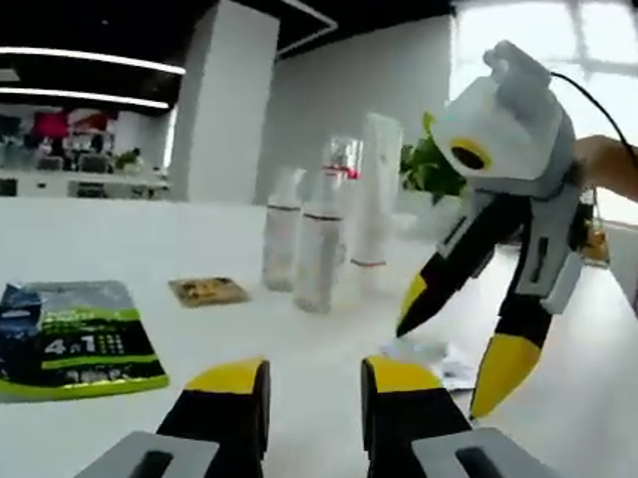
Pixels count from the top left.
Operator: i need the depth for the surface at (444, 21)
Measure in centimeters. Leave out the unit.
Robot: 209.7
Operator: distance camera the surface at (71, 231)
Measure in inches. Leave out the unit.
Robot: 15.0
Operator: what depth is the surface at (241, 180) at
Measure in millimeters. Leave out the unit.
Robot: 2757
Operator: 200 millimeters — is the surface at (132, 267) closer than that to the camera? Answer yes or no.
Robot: No
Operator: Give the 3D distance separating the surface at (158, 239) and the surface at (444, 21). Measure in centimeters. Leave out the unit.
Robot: 281.0
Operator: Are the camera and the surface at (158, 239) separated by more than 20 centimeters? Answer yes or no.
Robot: Yes
